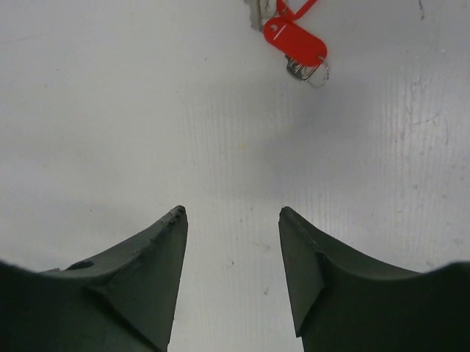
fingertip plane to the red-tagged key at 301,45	11.5 cm.
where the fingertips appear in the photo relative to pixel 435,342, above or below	Above.
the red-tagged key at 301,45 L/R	Right.
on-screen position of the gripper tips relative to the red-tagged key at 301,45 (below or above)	Below.
